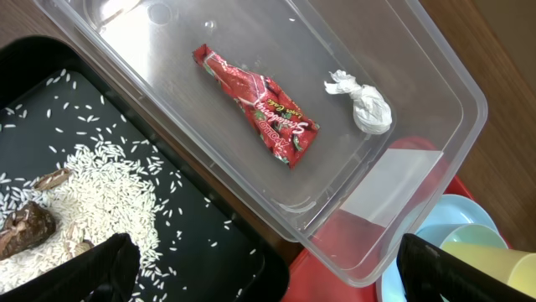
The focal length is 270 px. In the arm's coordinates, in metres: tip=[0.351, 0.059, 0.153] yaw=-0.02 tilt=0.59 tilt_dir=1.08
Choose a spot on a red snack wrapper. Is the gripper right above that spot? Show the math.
Red snack wrapper: pixel (287, 129)
Going straight down, the gripper lands at: (214, 199)
Error right in the image ~ 0.066 m
Error up in the image ~ 0.066 m
Image right, in the arm's axes = (cos(yaw), sin(yaw)) = (cos(-0.02), sin(-0.02)) = (1.000, -0.020)
Image up, in the arm's axes = (-sin(yaw), cos(yaw)) = (0.020, 1.000)
Move = error right * image right + error up * image up = 0.066 * (1.000, -0.020) + 0.066 * (0.020, 1.000) = (0.067, 0.065) m
New position = tip + move = (0.351, 0.059) + (0.067, 0.065) = (0.418, 0.124) m
Distance to move = sqrt(0.067**2 + 0.065**2) = 0.093 m
Lined up (within 0.02 m)? 0.093 >= 0.02, so no
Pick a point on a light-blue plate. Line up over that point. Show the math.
Light-blue plate: pixel (456, 210)
Going straight down, the gripper lands at: (214, 199)
Error right in the image ~ 0.290 m
Error up in the image ~ -0.018 m
Image right, in the arm's axes = (cos(yaw), sin(yaw)) = (cos(-0.02), sin(-0.02)) = (1.000, -0.020)
Image up, in the arm's axes = (-sin(yaw), cos(yaw)) = (0.020, 1.000)
Move = error right * image right + error up * image up = 0.290 * (1.000, -0.020) + (-0.018) * (0.020, 1.000) = (0.290, -0.024) m
New position = tip + move = (0.351, 0.059) + (0.290, -0.024) = (0.641, 0.035) m
Distance to move = sqrt(0.290**2 + (-0.024)**2) = 0.291 m
Already lined up (within 0.02 m)? 0.291 >= 0.02, so no
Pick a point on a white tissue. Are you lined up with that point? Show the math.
White tissue: pixel (373, 118)
Going straight down, the gripper lands at: (214, 199)
Error right in the image ~ 0.152 m
Error up in the image ~ 0.080 m
Image right, in the arm's axes = (cos(yaw), sin(yaw)) = (cos(-0.02), sin(-0.02)) = (1.000, -0.020)
Image up, in the arm's axes = (-sin(yaw), cos(yaw)) = (0.020, 1.000)
Move = error right * image right + error up * image up = 0.152 * (1.000, -0.020) + 0.080 * (0.020, 1.000) = (0.154, 0.077) m
New position = tip + move = (0.351, 0.059) + (0.154, 0.077) = (0.505, 0.136) m
Distance to move = sqrt(0.154**2 + 0.077**2) = 0.172 m
Lined up (within 0.02 m)? 0.172 >= 0.02, so no
